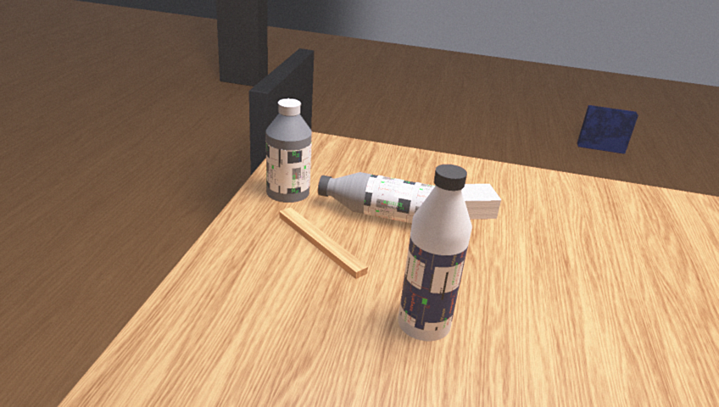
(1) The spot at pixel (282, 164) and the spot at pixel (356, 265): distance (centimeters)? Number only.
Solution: 19.7
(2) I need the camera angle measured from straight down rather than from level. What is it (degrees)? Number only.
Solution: 60
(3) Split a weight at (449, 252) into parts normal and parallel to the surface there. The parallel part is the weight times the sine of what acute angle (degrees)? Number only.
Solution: 90
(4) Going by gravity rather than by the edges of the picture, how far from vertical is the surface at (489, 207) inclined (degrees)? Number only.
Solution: 0
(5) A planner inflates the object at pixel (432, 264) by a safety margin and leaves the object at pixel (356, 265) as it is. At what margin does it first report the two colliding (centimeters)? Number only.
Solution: 7.3
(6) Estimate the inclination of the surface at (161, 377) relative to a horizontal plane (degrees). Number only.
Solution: 0
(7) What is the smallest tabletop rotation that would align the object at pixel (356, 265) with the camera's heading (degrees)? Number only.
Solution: 43
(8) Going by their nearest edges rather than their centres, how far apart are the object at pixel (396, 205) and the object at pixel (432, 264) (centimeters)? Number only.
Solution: 14.9
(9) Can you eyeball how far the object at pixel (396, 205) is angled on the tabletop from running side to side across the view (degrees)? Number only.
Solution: 14
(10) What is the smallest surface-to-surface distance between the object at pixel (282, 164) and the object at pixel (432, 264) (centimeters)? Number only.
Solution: 26.2
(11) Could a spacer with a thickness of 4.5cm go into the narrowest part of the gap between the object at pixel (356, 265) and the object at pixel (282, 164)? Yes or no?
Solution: no
